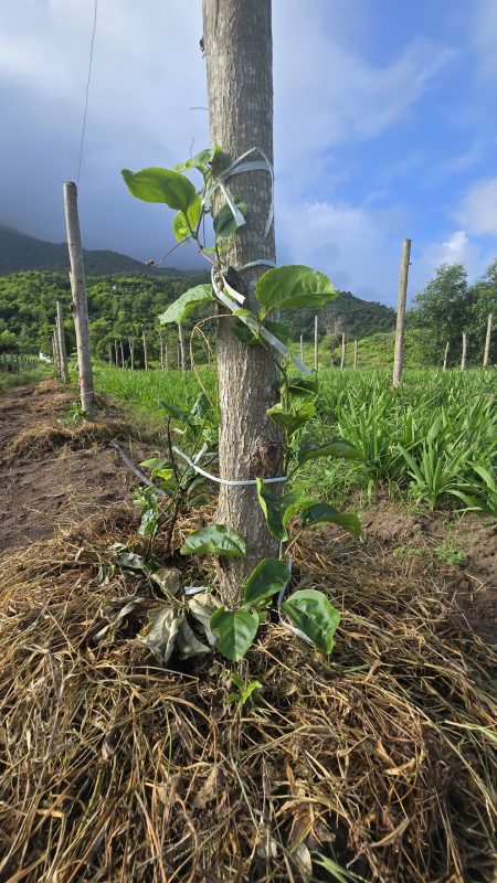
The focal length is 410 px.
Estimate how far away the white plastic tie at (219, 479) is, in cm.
103.3
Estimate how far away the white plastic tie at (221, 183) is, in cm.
95.0
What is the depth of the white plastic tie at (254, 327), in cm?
92.0
